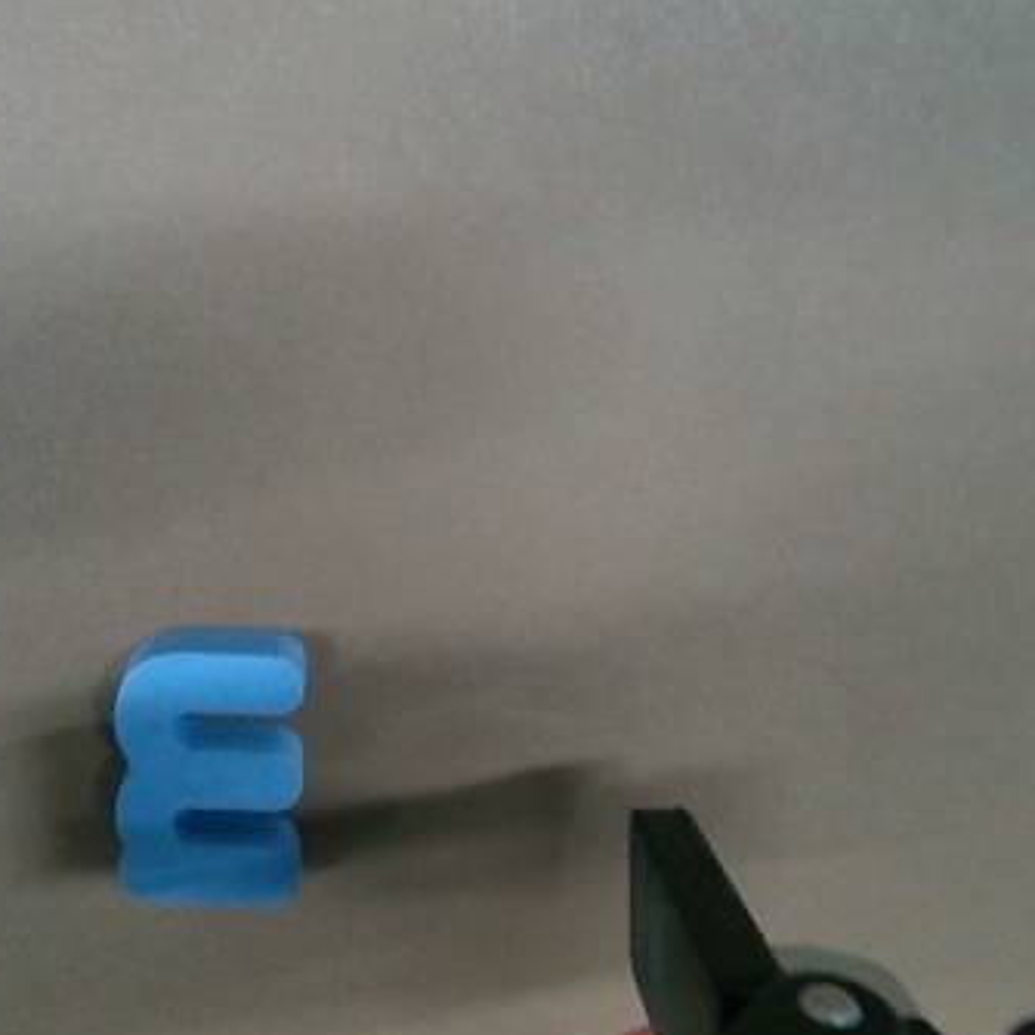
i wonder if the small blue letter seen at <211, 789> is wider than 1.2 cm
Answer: yes
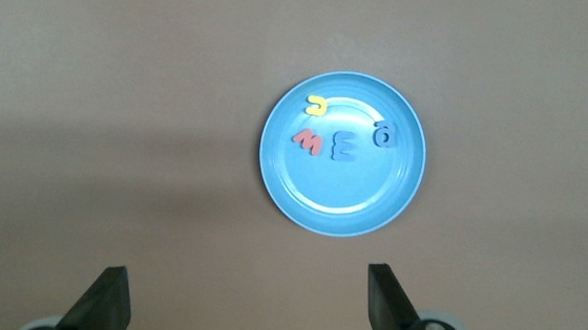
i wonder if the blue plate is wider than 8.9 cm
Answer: yes
